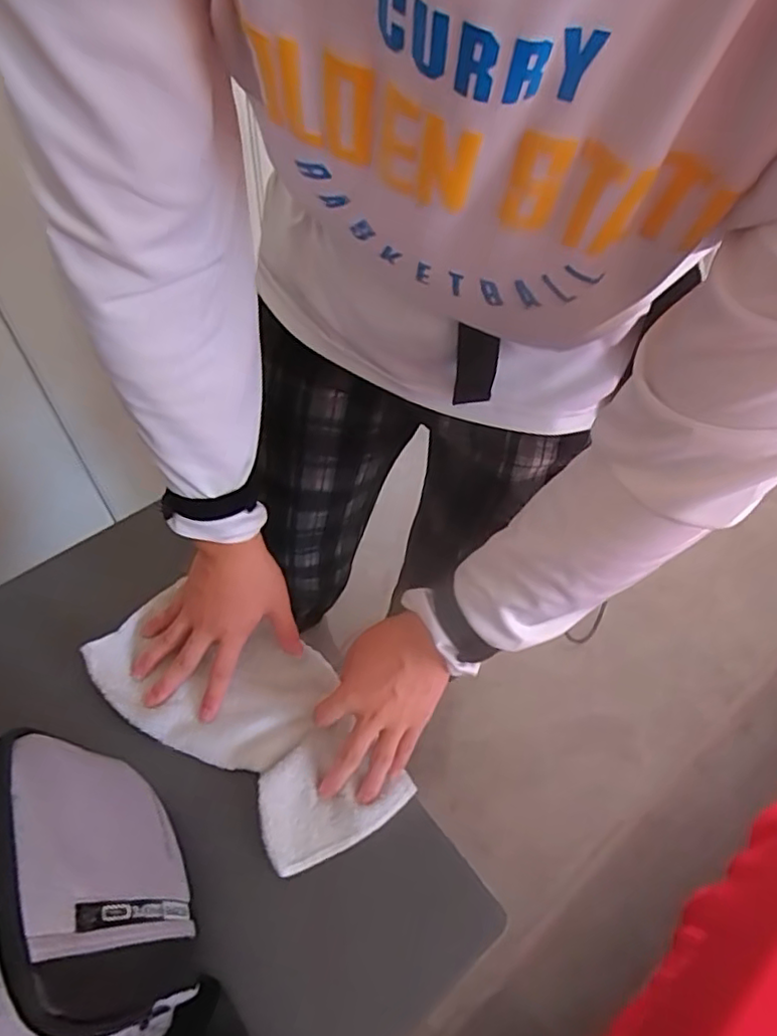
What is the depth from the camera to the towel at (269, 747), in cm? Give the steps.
Edge pixels: (143, 606), (371, 836)
True size parallel to the image plane: about 29.0 cm
Size in the image = sqrt((371 - 143)^2 + (836 - 606)^2) = 324 px
Focal length: about 630 px
Distance = focal length * true size / size in the image = 630 * 29.0 / 324 = 56.4 cm
